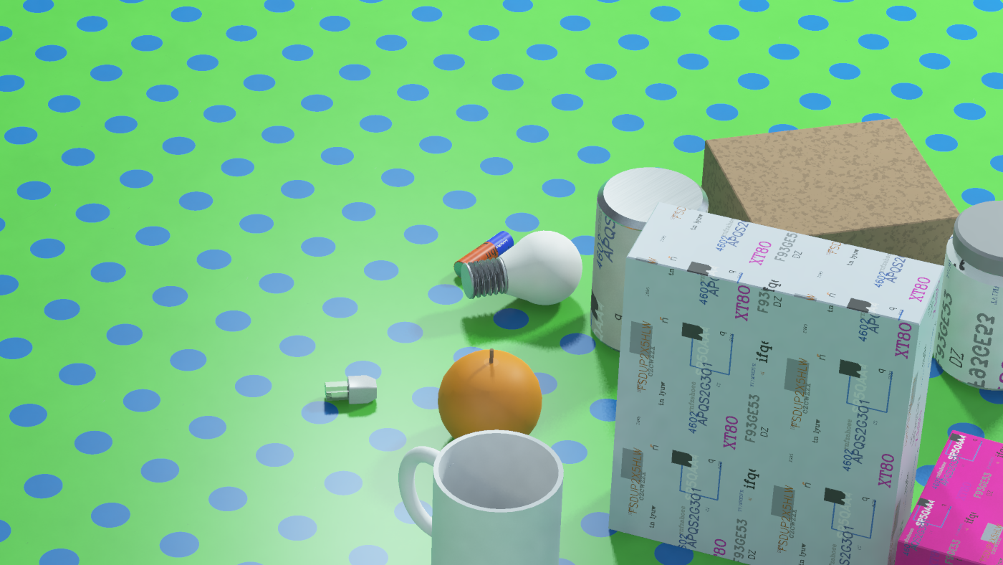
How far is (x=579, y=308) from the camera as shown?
6.963 feet

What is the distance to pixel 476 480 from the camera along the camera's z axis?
187.4 cm

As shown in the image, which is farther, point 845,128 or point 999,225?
point 845,128

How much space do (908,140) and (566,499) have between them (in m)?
0.412

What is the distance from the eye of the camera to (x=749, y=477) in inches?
73.60

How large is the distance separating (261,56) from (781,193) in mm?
471

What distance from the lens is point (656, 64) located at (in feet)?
7.834

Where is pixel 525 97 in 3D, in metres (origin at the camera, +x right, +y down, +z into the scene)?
(0.018, -0.140, 2.342)

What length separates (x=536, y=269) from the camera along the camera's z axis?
2091mm

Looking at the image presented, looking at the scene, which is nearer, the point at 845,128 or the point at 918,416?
the point at 918,416

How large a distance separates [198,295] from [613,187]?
30.2cm

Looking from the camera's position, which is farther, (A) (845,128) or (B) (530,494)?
(A) (845,128)

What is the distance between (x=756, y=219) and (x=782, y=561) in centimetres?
29.3

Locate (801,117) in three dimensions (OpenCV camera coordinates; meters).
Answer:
(0.227, -0.124, 2.331)

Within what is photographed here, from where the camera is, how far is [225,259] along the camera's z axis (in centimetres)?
215.7

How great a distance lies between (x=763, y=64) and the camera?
7.847 ft

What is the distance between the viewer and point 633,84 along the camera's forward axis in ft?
7.749
